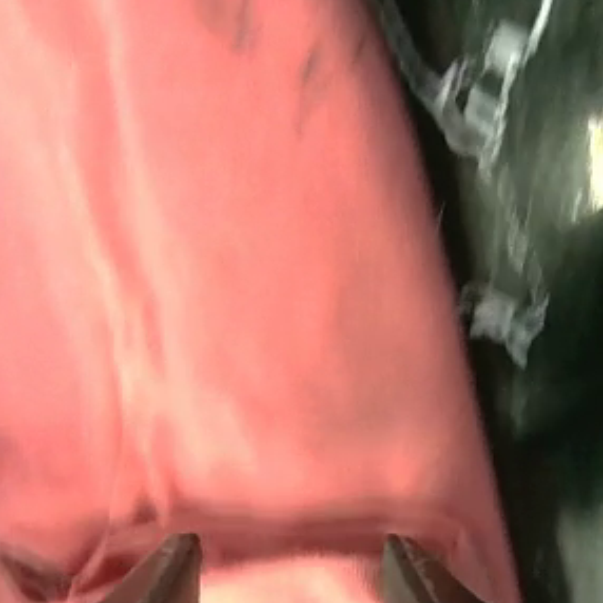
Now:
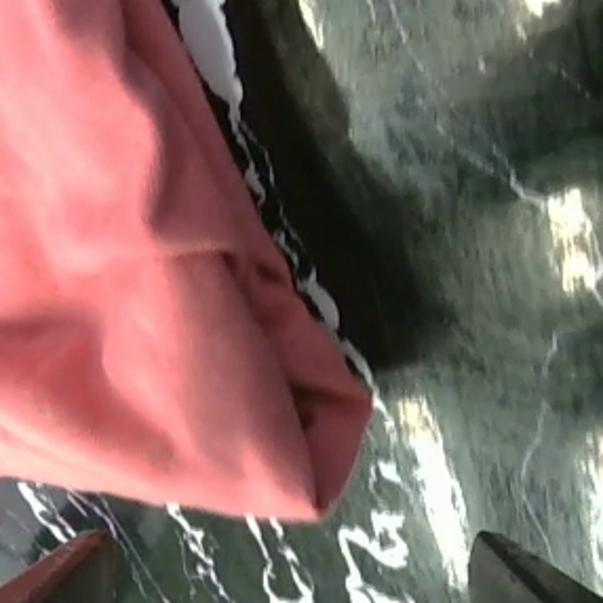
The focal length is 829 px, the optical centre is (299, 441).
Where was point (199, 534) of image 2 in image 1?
out of view
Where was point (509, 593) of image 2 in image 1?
on the gripper
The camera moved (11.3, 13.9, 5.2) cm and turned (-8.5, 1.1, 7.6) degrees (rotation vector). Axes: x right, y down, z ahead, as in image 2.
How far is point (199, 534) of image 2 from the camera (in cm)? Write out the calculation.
Match in image 1: out of view, so can't triangulate
Depth ≈ 27.0 cm
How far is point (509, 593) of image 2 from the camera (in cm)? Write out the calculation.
Match in image 1: it moves with the camera, so can't triangulate
Depth ≈ 12.2 cm
